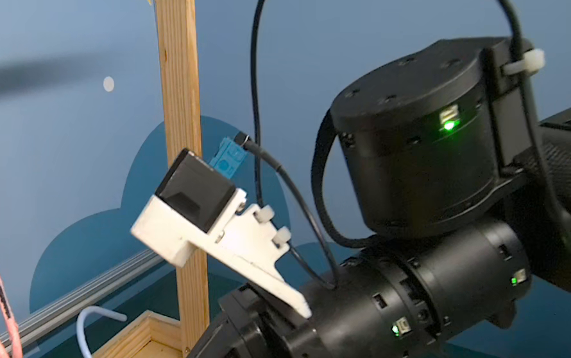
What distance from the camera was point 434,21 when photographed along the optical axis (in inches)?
27.05

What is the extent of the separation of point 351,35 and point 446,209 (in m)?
0.56

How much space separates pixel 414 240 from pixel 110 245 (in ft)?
2.24

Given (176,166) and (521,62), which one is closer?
(176,166)

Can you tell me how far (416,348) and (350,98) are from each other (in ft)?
0.37

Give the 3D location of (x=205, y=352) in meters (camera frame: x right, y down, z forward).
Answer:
(-0.040, 0.082, 0.206)

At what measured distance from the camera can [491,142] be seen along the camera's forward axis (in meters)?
0.21

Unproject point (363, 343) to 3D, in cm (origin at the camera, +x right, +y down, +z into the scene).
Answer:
(3.3, 6.9, 19.9)

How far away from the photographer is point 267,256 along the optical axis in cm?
20.2

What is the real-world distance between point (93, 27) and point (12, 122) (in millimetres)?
209

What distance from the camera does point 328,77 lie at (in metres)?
0.76

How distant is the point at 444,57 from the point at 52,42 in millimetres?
599

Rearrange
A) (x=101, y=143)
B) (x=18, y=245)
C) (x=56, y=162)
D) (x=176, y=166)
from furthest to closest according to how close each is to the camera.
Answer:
1. (x=101, y=143)
2. (x=56, y=162)
3. (x=18, y=245)
4. (x=176, y=166)

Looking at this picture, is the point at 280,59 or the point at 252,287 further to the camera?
the point at 280,59

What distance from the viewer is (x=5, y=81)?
55.7 cm

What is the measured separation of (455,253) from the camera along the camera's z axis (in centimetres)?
22.2

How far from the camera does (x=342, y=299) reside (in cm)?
21.1

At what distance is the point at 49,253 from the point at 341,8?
0.58 m

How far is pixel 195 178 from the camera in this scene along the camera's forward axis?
18.9 cm

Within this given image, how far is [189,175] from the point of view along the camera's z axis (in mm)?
188

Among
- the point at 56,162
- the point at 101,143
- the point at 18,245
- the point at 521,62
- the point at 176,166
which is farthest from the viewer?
the point at 101,143

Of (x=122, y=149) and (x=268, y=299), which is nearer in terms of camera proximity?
(x=268, y=299)

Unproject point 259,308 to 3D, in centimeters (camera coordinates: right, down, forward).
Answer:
(-1.4, 6.1, 21.5)
